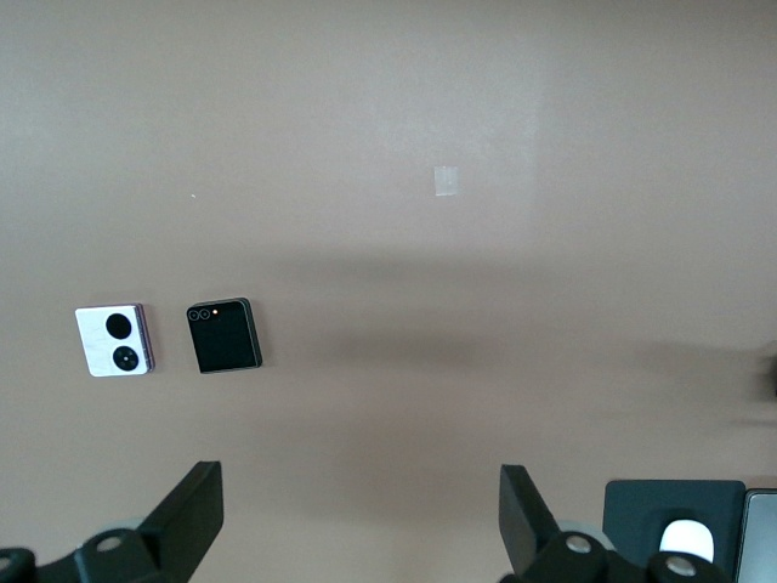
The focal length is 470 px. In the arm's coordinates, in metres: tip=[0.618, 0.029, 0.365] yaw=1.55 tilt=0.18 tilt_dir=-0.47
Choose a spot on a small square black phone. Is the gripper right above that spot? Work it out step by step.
Small square black phone: at (222, 327)
Spot straight below the gripper: (408, 269)
Error right in the picture ≈ -0.214 m
Error up in the picture ≈ -0.063 m
Picture right, in the arm's axes = (cos(yaw), sin(yaw)) = (cos(1.55), sin(1.55)) = (0.021, 1.000)
Picture up, in the arm's axes = (-sin(yaw), cos(yaw)) = (-1.000, 0.021)
Move = error right × picture right + error up × picture up = -0.214 × (0.021, 1.000) + (-0.063) × (-1.000, 0.021) = (0.059, -0.215) m
Target = tip + move = (0.618, 0.029) + (0.059, -0.215) = (0.677, -0.186) m
Distance to move = √(0.059² + (-0.215)²) = 0.223 m
Lined up (within 0.02 m)? 0.223 ≥ 0.02, so no
